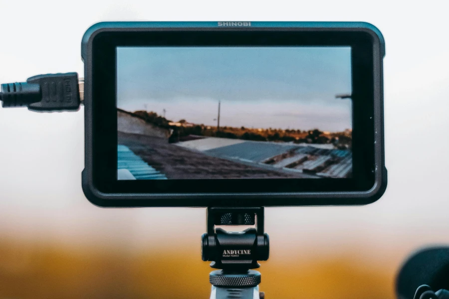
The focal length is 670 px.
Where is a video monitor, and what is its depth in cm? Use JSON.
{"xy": [234, 114], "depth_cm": 34.0}
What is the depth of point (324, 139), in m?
0.344
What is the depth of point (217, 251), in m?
0.335
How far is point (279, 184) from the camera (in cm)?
33.6
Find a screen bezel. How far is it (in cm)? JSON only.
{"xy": [235, 185], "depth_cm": 33.6}
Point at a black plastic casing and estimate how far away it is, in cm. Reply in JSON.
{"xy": [231, 196], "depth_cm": 33.3}
